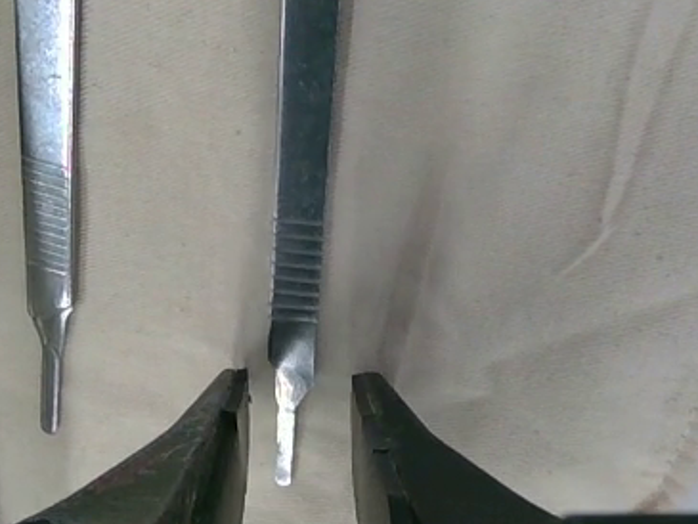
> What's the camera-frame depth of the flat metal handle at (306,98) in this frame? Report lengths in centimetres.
12 cm
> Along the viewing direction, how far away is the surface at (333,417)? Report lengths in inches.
6 in
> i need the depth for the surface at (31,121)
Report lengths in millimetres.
125 mm
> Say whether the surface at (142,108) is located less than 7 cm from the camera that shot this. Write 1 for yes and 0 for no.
0
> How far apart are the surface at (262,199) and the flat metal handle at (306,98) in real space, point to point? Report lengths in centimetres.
2 cm
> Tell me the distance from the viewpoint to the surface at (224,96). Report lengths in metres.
0.12 m
